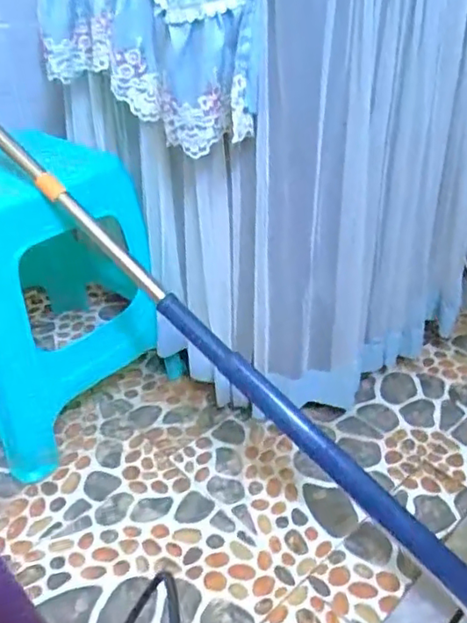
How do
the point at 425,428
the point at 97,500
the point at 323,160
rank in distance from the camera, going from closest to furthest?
the point at 323,160 < the point at 97,500 < the point at 425,428

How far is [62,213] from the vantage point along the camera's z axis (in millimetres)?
841

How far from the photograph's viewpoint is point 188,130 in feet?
2.480

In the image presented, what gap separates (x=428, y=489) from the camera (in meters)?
0.926

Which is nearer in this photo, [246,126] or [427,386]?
[246,126]

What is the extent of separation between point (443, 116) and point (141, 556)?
2.723ft

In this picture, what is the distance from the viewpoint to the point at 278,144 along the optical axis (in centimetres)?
77.1

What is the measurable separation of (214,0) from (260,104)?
13.2 cm

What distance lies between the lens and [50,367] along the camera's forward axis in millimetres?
978

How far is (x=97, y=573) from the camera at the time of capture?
83.0 cm

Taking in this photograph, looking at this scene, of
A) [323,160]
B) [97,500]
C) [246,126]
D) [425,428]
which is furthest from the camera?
[425,428]

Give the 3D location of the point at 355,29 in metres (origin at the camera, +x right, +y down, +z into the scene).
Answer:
(0.153, -0.353, 0.707)

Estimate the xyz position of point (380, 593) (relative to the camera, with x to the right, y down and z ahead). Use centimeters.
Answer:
(20.2, 38.4, 78.4)

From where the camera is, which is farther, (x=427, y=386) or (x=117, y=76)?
(x=427, y=386)

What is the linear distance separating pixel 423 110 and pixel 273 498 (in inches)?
25.98

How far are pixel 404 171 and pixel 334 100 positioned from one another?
9.16 inches

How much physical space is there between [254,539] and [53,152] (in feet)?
2.350

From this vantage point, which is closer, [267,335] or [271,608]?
[271,608]

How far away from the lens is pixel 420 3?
786 mm

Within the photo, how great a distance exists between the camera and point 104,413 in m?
1.092

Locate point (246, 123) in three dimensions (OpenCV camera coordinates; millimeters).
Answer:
(17, -236, 719)

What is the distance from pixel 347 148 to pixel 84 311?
80.5 cm

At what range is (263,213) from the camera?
85.6 cm
